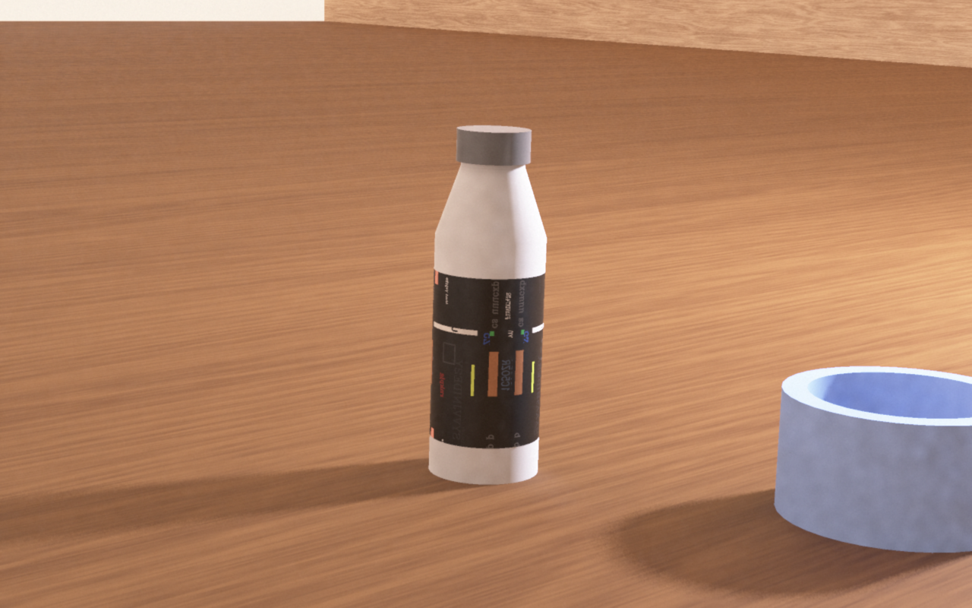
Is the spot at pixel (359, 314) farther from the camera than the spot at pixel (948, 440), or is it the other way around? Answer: spot at pixel (359, 314)
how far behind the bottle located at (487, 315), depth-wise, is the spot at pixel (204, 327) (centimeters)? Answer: 29.8
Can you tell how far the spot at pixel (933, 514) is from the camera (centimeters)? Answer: 65.4
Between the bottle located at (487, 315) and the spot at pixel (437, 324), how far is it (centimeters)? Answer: 2.5
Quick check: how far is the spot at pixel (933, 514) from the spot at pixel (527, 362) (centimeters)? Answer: 17.0
